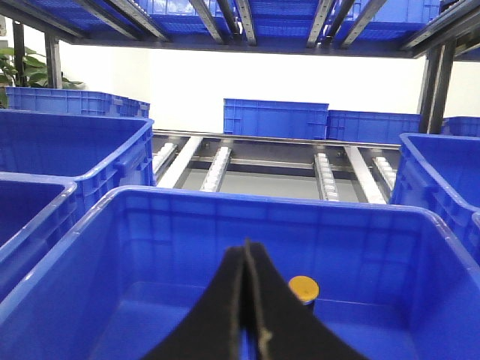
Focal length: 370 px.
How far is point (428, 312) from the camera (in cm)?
44.9
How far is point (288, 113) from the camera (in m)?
1.514
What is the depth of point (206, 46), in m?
2.061
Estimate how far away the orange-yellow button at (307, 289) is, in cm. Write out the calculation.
Actual span ≈ 3.8 cm
Edges: (294, 276), (316, 299)
Span in the image = √((316 − 294)² + (299 − 276)²) = 32 px
Depth = focal length × actual span / span in the image = 370 × 3.8 / 32 = 43.9 cm
